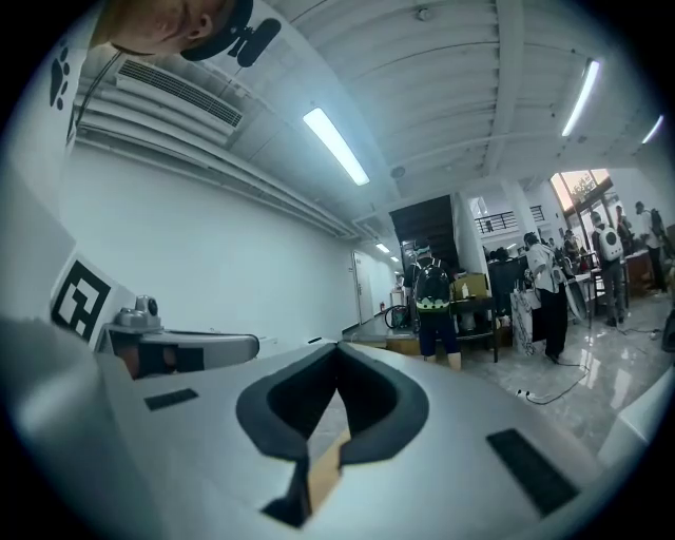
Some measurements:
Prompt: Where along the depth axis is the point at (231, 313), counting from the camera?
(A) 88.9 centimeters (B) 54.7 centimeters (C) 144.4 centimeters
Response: C

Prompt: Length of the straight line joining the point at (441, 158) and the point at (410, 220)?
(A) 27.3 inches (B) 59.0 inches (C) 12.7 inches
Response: B

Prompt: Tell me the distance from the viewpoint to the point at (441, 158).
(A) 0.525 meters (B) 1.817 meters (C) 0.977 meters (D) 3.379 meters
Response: B

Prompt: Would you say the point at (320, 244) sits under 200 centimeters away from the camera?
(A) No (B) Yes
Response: A

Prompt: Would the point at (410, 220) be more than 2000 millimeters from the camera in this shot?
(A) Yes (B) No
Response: A

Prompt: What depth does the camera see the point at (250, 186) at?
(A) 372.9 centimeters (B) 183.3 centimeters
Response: B

